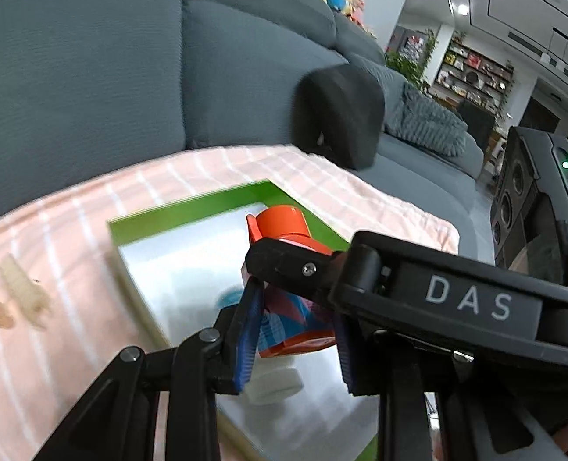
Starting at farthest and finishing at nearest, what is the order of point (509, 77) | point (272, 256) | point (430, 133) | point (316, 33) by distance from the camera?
point (509, 77) → point (430, 133) → point (316, 33) → point (272, 256)

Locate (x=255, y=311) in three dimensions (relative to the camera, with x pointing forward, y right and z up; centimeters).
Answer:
(9.3, -1.0, -2.9)

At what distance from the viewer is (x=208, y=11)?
37.4 centimetres

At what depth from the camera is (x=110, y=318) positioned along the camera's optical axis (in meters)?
0.201

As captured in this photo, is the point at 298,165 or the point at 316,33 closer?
the point at 298,165

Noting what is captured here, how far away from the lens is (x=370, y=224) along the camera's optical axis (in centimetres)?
43.0

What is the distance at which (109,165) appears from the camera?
1.035 ft

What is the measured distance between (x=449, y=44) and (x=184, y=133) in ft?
14.427

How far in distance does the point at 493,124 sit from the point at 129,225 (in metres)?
2.620

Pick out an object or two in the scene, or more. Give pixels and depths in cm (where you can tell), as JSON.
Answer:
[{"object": "dark cushion", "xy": [341, 115], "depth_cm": 56.9}, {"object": "tray", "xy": [196, 211], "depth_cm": 26.8}, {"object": "grey sofa", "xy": [82, 62]}]

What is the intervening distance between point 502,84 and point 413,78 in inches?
110.07

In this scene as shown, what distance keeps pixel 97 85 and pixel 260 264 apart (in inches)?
13.60

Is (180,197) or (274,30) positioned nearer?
(180,197)

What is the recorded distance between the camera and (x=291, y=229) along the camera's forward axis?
0.433 feet

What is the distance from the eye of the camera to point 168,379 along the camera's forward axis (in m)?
0.065

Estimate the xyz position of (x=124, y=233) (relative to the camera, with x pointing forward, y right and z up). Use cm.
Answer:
(21.4, -14.5, -0.4)

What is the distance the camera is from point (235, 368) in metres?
0.068

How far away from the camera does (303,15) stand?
0.643 metres
